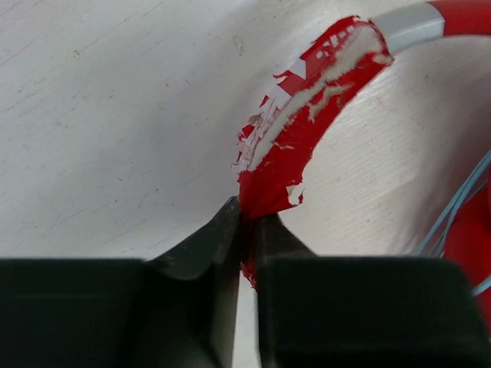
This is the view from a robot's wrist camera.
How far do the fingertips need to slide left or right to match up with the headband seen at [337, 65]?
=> 0.027 m right, approximately.
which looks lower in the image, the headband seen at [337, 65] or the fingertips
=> The fingertips are lower in the image.
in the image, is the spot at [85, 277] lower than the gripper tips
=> Yes.
